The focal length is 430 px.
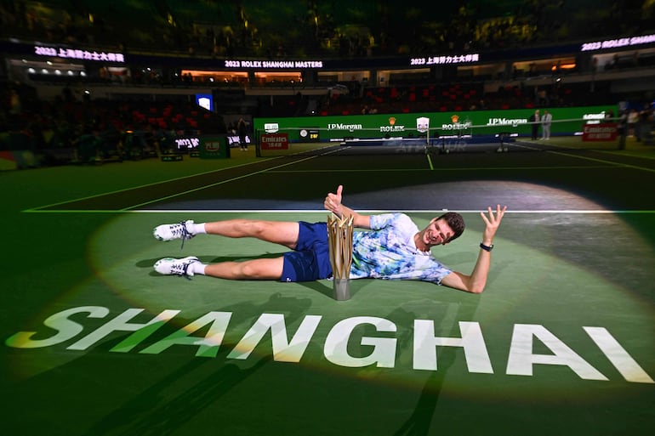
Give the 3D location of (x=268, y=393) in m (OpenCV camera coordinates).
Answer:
(-0.34, 1.03, 2.53)

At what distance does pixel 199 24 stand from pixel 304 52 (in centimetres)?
1370

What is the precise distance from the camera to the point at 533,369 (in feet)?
9.03

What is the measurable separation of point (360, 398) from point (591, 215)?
257 inches

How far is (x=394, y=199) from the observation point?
9.41 metres

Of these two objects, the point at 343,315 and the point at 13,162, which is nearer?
the point at 343,315

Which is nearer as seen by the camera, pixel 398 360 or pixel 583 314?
pixel 398 360

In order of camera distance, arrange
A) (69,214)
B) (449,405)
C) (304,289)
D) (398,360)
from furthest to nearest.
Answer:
(69,214) → (304,289) → (398,360) → (449,405)

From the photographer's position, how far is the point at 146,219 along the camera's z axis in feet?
25.6

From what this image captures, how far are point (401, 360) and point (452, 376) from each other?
0.34 m

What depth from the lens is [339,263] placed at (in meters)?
3.95

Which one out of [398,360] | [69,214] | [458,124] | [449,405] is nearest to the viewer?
[449,405]

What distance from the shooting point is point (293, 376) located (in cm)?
272

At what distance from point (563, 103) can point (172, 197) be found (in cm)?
4227

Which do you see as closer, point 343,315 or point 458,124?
point 343,315

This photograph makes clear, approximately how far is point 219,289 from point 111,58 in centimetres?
4545

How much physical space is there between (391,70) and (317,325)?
60050mm

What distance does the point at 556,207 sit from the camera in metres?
8.02

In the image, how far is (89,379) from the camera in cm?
274

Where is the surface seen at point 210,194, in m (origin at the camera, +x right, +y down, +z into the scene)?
(-2.90, -0.59, 10.78)

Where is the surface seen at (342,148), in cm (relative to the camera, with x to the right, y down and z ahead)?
(110, -517, 3219)

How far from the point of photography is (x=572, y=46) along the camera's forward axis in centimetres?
4544

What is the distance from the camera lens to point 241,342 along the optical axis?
3.17 metres
